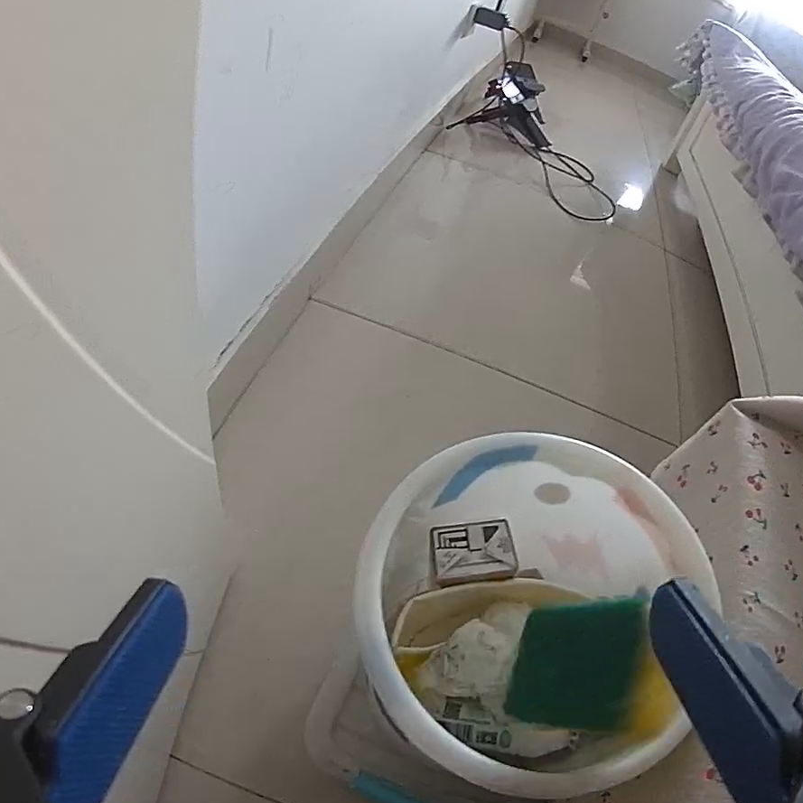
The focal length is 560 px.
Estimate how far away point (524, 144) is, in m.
1.285
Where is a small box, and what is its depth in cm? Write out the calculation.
Position in the image: (474, 551)
Endpoints: (430, 558), (514, 547)
Size in the image = √((514 - 430)² + (558 - 547)²) = 85 px
Real size ≈ 5.0 cm
Distance = focal length × real size / size in the image = 560 × 5.0 / 85 = 32.9 cm
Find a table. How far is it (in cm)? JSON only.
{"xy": [802, 513], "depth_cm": 30.4}
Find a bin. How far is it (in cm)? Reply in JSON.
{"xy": [536, 612], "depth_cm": 26.2}
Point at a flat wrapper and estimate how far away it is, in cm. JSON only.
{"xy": [513, 734], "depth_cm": 28.2}
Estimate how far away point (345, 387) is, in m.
0.693
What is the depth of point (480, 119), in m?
1.259
